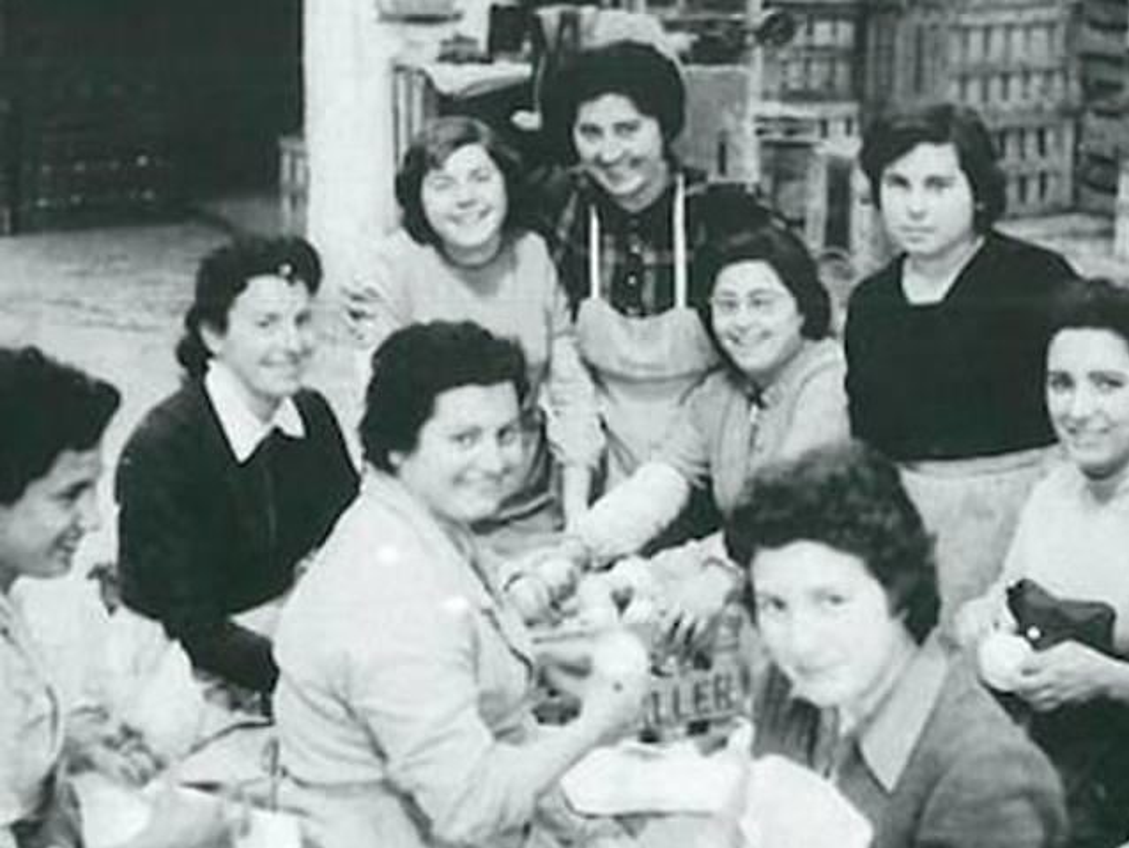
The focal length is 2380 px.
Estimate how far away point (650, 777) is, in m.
3.654
